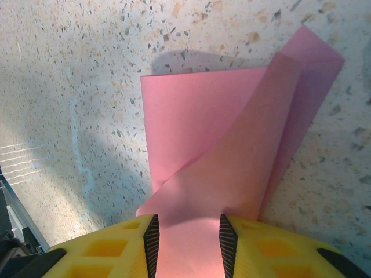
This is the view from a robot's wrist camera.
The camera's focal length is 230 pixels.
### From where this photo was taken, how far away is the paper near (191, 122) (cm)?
9.3 centimetres

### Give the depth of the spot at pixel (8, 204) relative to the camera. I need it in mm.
598 millimetres

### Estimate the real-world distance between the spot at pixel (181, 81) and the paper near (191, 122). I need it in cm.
1.7 centimetres

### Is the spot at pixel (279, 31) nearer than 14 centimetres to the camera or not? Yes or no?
Yes

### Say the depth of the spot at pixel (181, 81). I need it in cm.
9.1 centimetres

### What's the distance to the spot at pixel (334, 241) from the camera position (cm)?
7.0 centimetres

